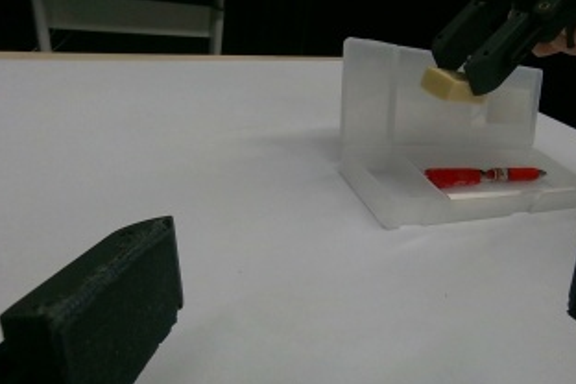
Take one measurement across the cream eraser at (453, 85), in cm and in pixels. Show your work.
Actual size ≈ 1.6 cm
Opposite edges: (450, 101), (456, 72)
Apparent size = √((456 - 450)² + (101 - 72)²) = 30 px
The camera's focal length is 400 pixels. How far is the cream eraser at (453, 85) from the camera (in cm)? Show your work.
Depth = focal length × actual size / apparent size = 400 × 1.6 / 30 = 21.3 cm
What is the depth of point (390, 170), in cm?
31.5
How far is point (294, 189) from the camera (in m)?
0.261
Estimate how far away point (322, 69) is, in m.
0.508
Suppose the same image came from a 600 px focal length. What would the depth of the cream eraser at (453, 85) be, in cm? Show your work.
Depth = focal length × actual size / apparent size = 600 × 1.6 / 30 = 32.0 cm
